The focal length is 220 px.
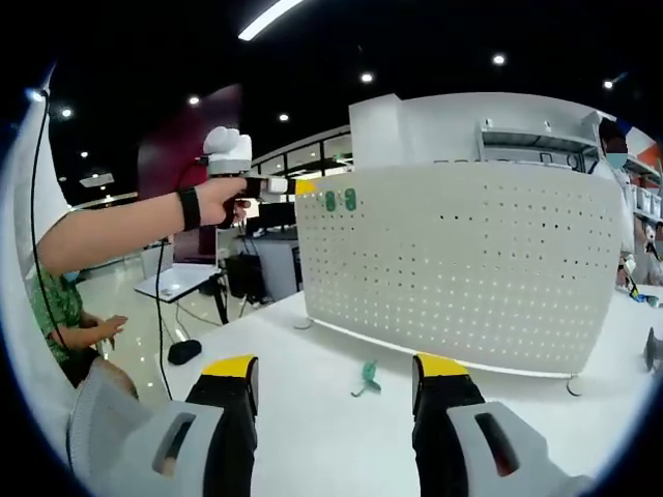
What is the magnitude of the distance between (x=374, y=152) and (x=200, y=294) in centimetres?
319.2

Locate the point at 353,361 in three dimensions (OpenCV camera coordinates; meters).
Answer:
(0.038, 0.217, 0.411)

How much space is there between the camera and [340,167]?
3.740 meters

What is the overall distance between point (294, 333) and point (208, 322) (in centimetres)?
208.8

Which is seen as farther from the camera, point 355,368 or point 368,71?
point 368,71

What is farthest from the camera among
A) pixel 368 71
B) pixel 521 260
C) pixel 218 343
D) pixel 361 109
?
pixel 361 109

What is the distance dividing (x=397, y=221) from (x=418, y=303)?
16.1 cm

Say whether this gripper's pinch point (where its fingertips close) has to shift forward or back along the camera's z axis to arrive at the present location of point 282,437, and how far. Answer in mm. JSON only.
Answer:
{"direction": "forward", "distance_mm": 104}

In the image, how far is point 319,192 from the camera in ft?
1.561

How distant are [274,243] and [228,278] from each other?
2.952ft

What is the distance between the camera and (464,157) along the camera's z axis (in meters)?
2.127

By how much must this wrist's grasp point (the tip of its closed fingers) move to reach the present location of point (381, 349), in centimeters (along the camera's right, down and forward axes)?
(9.0, 14.9, 31.5)

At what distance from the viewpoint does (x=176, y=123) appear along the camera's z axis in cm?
54.9

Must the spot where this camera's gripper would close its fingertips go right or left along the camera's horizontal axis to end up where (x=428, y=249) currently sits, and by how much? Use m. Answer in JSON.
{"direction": "right", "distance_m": 0.149}

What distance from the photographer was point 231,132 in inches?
9.93

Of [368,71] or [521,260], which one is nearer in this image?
[521,260]

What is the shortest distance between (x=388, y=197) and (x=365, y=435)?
15.59 inches

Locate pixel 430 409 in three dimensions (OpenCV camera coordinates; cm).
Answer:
(3.5, 5.6, 6.0)

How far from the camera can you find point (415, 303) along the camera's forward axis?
391 mm

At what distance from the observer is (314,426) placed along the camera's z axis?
10.11 inches

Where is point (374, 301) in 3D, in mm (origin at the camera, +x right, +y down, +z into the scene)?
(82, 96, 450)

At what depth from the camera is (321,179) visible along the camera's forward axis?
1.524 feet

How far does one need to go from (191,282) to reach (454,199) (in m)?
0.777

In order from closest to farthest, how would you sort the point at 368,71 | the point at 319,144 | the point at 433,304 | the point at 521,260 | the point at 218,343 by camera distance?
the point at 521,260 < the point at 433,304 < the point at 218,343 < the point at 368,71 < the point at 319,144

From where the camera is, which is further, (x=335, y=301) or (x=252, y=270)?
(x=252, y=270)

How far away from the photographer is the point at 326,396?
32.2 centimetres

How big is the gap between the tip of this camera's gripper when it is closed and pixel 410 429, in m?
0.244
